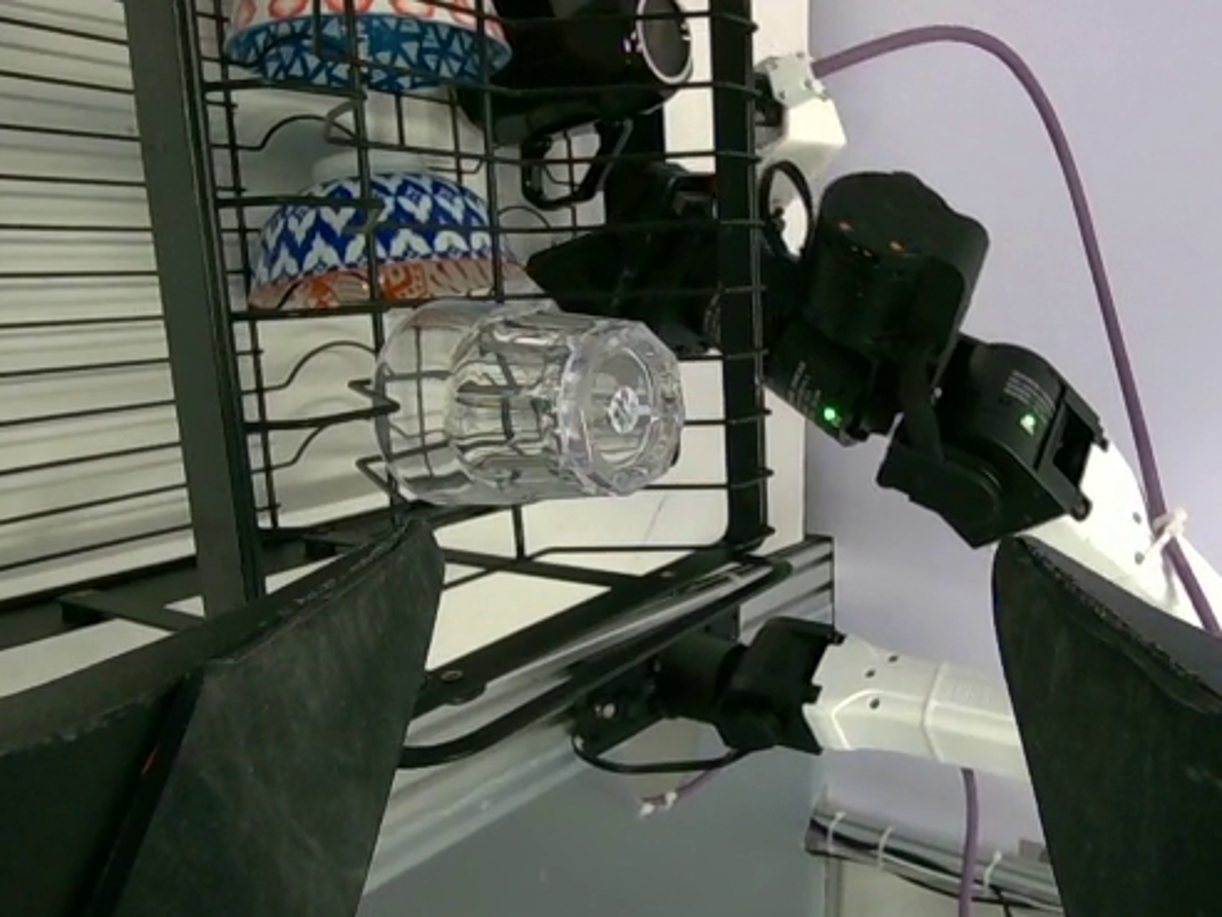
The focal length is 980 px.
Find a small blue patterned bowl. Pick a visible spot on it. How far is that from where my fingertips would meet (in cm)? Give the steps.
Where the fingertips would meet: at (712, 549), depth ≈ 14.9 cm
Small blue patterned bowl: at (438, 247), depth ≈ 39.7 cm
Ahead = object depth - fingertip depth = 39.7 - 14.9 = 24.8 cm
Right of the fingertips ≈ -12.2 cm
Down from the fingertips ≈ -9.4 cm
Total distance = sqrt(ahead^2 + right^2 + down^2) = sqrt(24.8^2 + (-12.2)^2 + (-9.4)^2) = 29.2 cm
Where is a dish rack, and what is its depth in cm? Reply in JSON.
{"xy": [95, 267], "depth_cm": 38.7}
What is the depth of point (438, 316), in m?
0.287
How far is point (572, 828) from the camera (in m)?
0.665
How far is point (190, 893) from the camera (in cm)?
8.4
